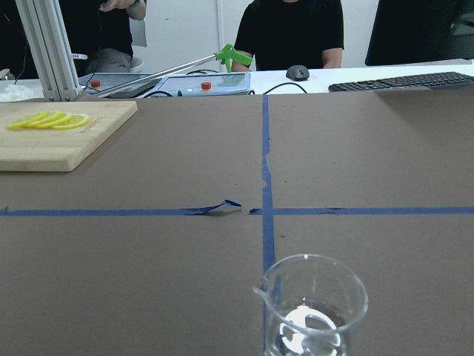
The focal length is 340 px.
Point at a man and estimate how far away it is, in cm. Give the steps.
Position in the image: (286, 33)
Edge pixels: (237, 35), (343, 35)
Apparent size = 343 − 237 = 106 px
True size ≈ 48.0 cm
Depth = focal length × true size / apparent size = 340 × 48.0 / 106 = 154.0 cm
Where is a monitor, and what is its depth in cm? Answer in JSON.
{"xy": [413, 31], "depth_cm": 67.5}
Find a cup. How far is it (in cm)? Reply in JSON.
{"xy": [315, 297], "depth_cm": 22.8}
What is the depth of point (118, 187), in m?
0.382
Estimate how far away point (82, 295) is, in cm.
24.7
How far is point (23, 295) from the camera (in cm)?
25.0
